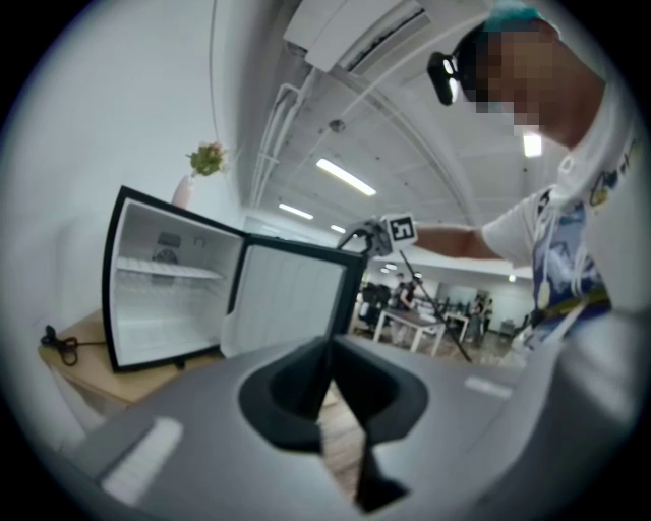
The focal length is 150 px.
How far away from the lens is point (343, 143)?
255.3 cm

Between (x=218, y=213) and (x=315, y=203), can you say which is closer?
(x=218, y=213)

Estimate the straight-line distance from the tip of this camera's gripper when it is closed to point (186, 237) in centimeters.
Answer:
66.5

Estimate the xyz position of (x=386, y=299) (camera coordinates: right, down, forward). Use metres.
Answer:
(1.268, 0.835, 3.094)

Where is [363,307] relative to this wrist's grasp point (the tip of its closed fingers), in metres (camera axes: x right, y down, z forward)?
(0.722, 0.878, 2.788)

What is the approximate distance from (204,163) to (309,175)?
395.5 cm

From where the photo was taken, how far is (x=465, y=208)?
279.4 centimetres

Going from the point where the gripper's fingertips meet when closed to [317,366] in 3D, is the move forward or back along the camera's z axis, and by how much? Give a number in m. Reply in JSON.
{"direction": "back", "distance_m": 0.019}

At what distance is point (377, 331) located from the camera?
243.8 cm

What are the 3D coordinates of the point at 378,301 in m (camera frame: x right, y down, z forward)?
(1.079, 0.850, 3.011)

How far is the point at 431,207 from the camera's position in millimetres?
3662

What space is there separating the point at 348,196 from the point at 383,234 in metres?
4.575

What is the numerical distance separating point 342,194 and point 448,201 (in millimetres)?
2939

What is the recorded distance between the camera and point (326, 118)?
6.650 feet

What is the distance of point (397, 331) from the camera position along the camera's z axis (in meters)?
2.931

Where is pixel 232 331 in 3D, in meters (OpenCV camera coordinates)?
(-0.348, 0.262, 0.487)

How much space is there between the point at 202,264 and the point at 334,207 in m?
5.174

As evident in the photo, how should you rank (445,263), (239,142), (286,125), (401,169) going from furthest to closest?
(445,263) > (401,169) > (239,142) > (286,125)

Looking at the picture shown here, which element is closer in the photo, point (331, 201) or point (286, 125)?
point (286, 125)

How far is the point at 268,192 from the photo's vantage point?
5101 millimetres

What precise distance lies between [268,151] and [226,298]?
2576 millimetres

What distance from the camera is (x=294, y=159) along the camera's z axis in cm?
330.6

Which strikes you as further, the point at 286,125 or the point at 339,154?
the point at 339,154

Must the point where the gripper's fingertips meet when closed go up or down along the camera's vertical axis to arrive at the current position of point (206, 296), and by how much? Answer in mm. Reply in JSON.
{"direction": "down", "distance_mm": 100}

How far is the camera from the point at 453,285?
4.241m

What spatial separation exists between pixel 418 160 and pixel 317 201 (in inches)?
136.68

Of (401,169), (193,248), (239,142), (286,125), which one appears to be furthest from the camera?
(401,169)
